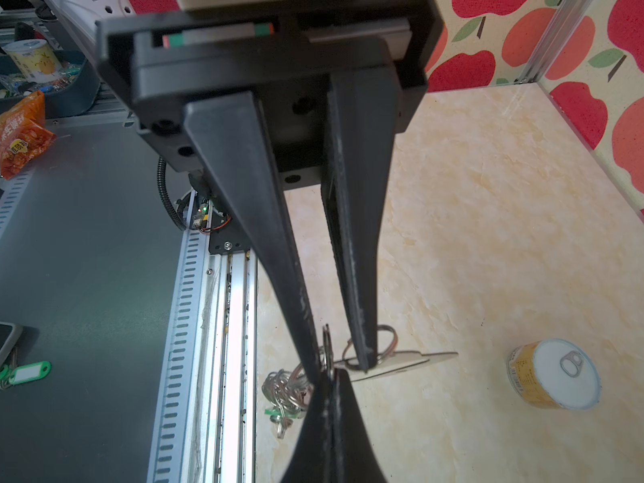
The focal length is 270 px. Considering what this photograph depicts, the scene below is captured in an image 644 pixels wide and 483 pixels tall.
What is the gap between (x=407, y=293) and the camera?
437 millimetres

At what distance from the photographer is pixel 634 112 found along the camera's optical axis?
0.492m

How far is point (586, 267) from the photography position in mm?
442

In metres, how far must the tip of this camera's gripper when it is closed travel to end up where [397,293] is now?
0.363

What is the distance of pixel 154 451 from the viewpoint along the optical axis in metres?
0.364

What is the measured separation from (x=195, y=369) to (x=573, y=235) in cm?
66.0

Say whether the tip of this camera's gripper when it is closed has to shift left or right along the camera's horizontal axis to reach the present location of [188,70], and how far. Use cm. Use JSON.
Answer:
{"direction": "left", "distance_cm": 3.8}

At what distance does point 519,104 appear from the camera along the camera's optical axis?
620 mm

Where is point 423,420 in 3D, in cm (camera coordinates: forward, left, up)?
(36.3, -13.5, -22.0)

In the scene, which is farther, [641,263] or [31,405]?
[641,263]

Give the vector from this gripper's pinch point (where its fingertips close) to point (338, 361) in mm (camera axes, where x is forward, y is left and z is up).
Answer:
(294, -23, -111)

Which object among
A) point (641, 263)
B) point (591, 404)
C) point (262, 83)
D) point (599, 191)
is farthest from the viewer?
point (599, 191)

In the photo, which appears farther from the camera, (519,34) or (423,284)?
(519,34)

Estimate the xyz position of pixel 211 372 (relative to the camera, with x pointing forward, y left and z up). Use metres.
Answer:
(0.400, 0.157, -0.174)

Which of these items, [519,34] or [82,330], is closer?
[82,330]

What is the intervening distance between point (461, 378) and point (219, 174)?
42.9cm

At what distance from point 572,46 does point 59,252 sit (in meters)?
1.134

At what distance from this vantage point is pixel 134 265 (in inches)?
18.81

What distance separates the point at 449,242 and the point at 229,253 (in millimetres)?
385

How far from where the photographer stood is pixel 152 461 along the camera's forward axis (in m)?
0.359

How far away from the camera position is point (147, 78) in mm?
71

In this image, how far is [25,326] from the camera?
44.0 cm

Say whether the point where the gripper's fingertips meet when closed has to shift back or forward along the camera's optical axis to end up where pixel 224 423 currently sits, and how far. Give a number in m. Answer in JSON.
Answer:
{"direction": "forward", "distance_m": 0.278}

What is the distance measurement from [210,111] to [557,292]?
0.553 meters

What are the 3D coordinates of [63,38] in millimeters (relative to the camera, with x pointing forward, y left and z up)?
(666, 634, 468)

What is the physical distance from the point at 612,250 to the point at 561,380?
0.948 feet

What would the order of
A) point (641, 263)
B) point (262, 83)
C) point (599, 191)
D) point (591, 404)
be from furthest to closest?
1. point (599, 191)
2. point (641, 263)
3. point (591, 404)
4. point (262, 83)
